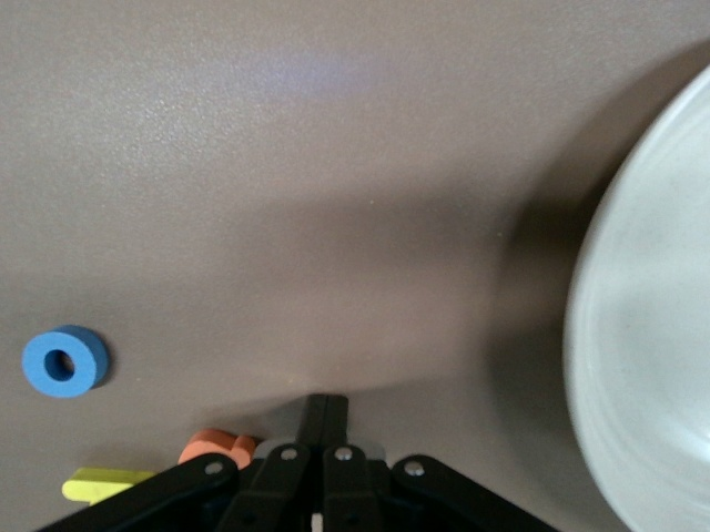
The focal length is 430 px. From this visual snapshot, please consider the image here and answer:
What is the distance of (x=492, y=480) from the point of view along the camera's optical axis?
16.3 centimetres

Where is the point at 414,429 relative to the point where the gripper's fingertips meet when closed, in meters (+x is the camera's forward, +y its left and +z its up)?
(-0.005, -0.032, 0.000)

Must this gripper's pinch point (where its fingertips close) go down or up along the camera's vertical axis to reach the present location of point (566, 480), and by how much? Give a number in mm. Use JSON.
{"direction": "down", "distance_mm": 22}

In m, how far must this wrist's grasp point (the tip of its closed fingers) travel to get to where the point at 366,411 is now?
0.02

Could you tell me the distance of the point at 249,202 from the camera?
14.1 cm

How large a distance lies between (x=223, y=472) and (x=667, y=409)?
0.15m

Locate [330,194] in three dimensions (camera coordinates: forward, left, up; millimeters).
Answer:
(141, 9, 24)

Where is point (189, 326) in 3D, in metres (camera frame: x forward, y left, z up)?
(0.150, 0.059, -0.021)

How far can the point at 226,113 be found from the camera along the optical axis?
0.14 m

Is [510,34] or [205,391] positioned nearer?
[510,34]

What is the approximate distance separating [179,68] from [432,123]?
0.265ft

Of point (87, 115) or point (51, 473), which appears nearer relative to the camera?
point (87, 115)

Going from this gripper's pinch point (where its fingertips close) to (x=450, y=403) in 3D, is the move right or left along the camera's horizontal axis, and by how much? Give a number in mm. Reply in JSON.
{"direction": "right", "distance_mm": 45}

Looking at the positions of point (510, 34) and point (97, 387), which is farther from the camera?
point (97, 387)

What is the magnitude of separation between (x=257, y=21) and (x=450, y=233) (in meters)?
0.09

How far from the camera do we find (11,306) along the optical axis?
0.15 meters

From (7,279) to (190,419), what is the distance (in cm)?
7.9

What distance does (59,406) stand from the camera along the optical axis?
0.514ft

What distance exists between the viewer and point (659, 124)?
0.11 meters

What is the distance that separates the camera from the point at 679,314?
145 millimetres

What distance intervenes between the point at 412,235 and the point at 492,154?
0.04m

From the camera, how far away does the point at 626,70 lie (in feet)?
0.43

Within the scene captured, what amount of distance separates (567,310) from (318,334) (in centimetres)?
8.7

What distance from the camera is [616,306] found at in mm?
143

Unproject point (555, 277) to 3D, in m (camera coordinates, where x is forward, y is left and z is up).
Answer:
(0.146, -0.067, -0.003)
